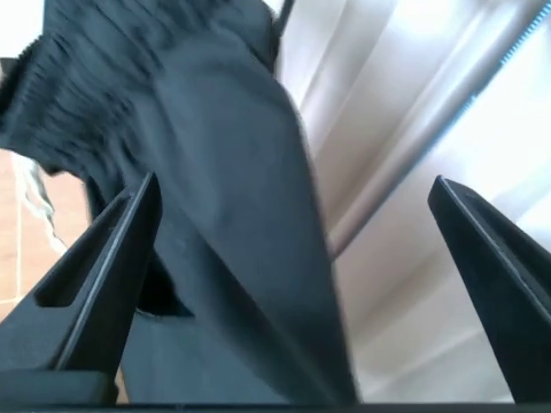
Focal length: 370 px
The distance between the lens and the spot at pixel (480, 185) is 62.5 cm.
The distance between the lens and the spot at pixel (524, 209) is 56.5 cm.
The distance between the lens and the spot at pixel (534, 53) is 51.4 cm.
